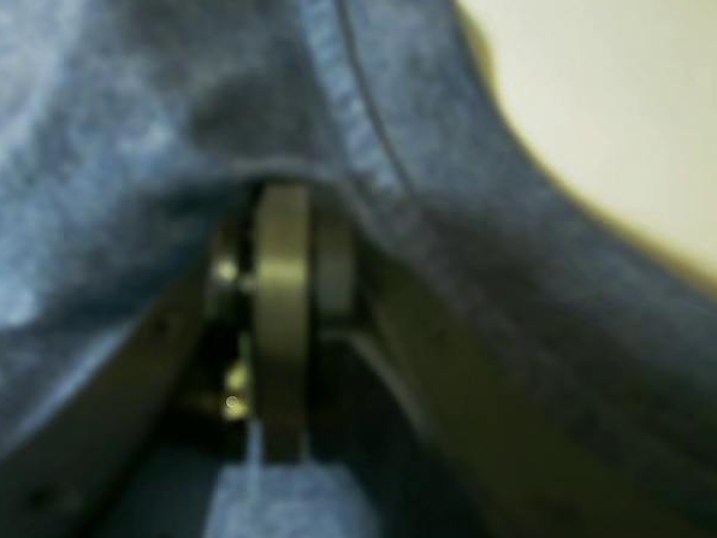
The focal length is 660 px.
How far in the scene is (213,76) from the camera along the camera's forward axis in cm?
11.8

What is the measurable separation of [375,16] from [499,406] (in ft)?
0.244

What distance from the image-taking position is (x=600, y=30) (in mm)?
123

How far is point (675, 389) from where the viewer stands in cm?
10.5

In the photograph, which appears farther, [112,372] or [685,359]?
[685,359]

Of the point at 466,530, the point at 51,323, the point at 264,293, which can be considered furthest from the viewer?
the point at 51,323

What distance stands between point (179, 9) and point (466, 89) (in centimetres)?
5.4

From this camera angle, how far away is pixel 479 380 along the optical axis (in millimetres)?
75

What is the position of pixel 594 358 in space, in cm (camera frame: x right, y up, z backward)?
(3.7, -1.4, -10.7)

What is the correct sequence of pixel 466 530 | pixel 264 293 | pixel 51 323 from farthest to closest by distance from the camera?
pixel 51 323
pixel 264 293
pixel 466 530

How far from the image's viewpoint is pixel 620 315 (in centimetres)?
10.8

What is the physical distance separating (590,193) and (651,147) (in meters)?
0.014

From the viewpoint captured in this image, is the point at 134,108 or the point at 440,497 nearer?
the point at 440,497

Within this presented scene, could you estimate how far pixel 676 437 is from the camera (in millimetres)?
105

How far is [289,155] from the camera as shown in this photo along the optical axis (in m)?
0.117

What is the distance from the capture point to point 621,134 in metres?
0.121

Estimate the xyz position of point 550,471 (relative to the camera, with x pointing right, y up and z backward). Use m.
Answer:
(0.018, -0.019, -0.064)

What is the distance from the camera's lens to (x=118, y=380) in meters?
0.074

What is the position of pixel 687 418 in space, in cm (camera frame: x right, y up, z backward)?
(4.9, -2.3, -10.5)

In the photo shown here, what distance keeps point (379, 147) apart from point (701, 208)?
55mm

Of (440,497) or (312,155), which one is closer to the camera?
(440,497)

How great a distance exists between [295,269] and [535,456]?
4.1 centimetres
